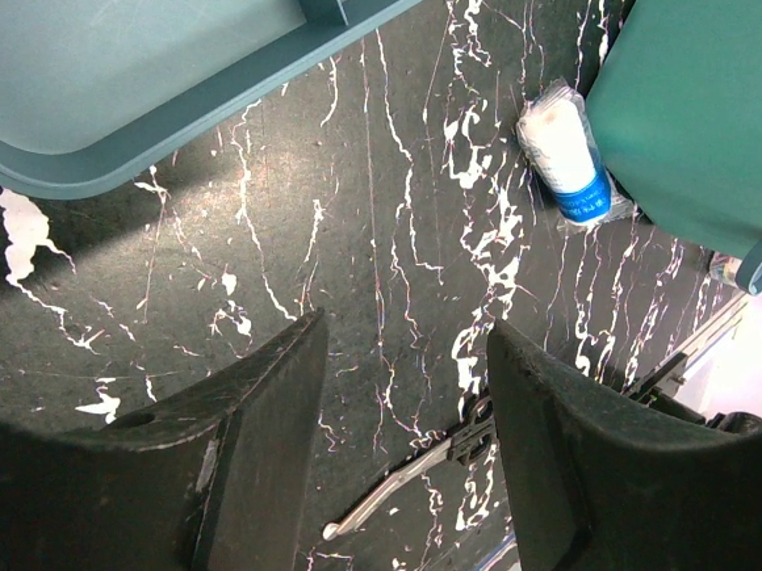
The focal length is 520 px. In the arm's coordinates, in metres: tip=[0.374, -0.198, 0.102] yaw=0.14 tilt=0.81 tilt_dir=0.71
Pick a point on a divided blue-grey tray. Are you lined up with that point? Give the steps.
Divided blue-grey tray: pixel (135, 45)
Spot straight below the gripper: (269, 236)
Offset right in the picture ≈ -0.035 m
Offset up in the picture ≈ 0.074 m
Picture right, in the arm's axes = (cos(yaw), sin(yaw)) = (cos(0.14), sin(0.14)) = (0.990, 0.140)
Picture up, in the arm's axes = (-sin(yaw), cos(yaw)) = (-0.140, 0.990)
Move = offset right × picture right + offset up × picture up = -0.035 × (0.990, 0.140) + 0.074 × (-0.140, 0.990) = (-0.045, 0.068) m
Goal = tip + move = (0.374, -0.198) + (-0.045, 0.068) = (0.329, -0.130) m
Length of the move = √((-0.045)² + 0.068²) = 0.082 m
Lined up (within 0.02 m)? 0.082 ≥ 0.02, so no
